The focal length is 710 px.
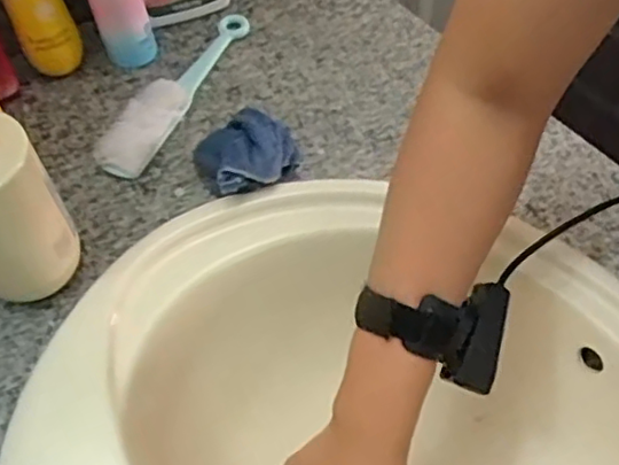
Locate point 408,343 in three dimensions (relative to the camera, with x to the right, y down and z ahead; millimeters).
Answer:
(60, 66, 415)

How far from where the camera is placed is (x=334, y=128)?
1.981 feet

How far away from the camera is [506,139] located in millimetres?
393

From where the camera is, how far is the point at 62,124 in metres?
0.613

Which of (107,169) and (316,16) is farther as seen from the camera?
(316,16)

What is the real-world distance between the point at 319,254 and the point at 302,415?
12.6 cm

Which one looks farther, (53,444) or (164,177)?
(164,177)

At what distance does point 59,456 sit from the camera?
1.453 ft

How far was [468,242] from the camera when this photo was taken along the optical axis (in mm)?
409

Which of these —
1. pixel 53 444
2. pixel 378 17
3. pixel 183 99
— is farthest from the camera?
pixel 378 17

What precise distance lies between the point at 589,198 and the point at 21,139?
413 millimetres

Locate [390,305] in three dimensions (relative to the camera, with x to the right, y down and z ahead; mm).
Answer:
(48, 43, 411)

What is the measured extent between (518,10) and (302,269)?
0.274m

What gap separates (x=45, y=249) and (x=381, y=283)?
22.4cm

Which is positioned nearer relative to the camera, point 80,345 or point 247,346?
point 80,345

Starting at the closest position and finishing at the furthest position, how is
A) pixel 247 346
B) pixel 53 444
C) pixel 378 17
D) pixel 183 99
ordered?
pixel 53 444 < pixel 247 346 < pixel 183 99 < pixel 378 17

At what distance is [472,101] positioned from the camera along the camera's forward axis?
38.0 cm

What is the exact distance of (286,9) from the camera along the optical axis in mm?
688

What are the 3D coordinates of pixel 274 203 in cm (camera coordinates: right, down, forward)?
(-2.5, -2.1, 54.4)

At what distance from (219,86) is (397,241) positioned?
0.284 m

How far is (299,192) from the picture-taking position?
549mm

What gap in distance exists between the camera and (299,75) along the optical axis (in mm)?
637

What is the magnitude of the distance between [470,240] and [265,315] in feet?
0.641
